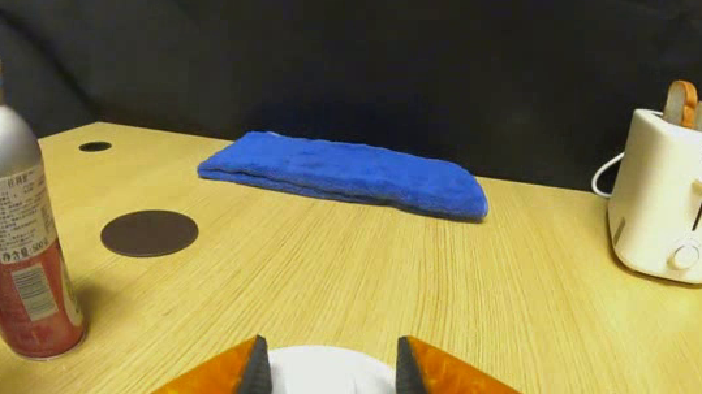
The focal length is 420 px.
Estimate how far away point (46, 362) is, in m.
0.196
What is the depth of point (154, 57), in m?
0.728
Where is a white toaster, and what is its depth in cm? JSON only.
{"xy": [684, 207], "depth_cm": 28.3}
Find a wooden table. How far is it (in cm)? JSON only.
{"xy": [533, 310], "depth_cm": 29.4}
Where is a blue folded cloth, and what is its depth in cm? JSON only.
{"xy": [344, 173], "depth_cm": 53.5}
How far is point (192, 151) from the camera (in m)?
0.668
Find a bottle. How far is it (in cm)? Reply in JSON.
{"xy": [5, 221], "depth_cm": 16.3}
